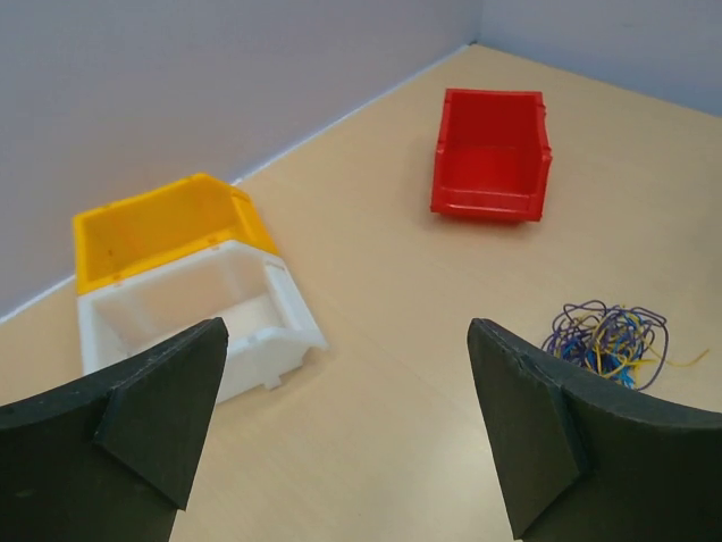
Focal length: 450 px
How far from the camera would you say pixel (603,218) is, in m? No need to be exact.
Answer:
0.51 meters
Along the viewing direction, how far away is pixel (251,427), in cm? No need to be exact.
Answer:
38 centimeters
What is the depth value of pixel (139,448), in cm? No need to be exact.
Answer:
9 centimeters
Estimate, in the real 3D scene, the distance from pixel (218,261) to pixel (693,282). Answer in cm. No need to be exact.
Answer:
47 centimeters
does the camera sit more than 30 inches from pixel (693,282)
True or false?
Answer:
false
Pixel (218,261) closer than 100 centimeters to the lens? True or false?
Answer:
true
